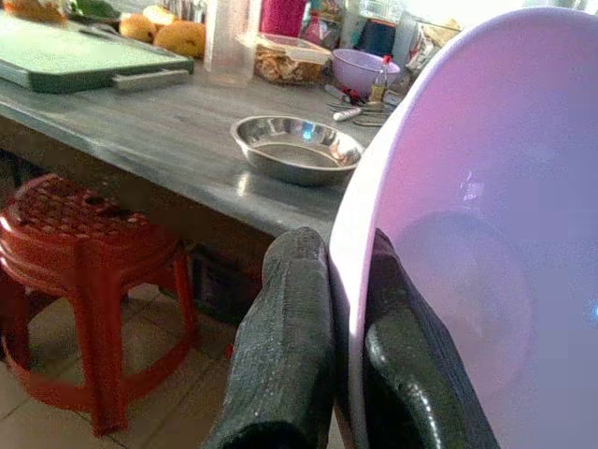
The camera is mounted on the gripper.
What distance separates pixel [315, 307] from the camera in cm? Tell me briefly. Pixel [315, 307] sits 6.3 centimeters from the camera.
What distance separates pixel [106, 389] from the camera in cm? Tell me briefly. Pixel [106, 389] sits 76.1 centimeters from the camera.
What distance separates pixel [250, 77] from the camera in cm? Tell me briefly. Pixel [250, 77] sits 64.3 centimeters from the camera.
